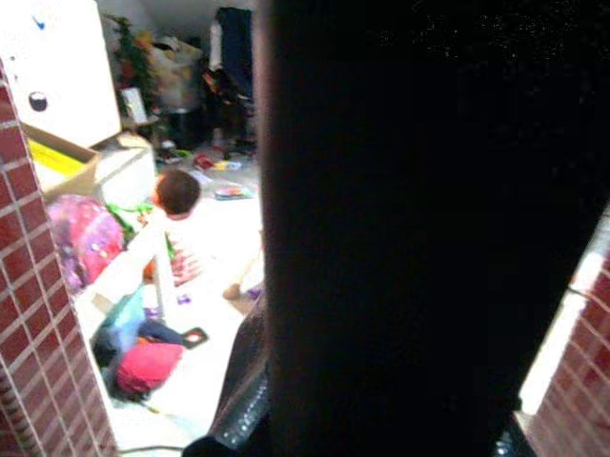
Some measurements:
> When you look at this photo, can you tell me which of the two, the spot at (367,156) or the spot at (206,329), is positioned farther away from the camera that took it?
the spot at (206,329)
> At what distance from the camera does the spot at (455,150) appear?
0.060 m
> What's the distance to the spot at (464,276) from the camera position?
0.063 m
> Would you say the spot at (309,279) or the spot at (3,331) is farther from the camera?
the spot at (3,331)
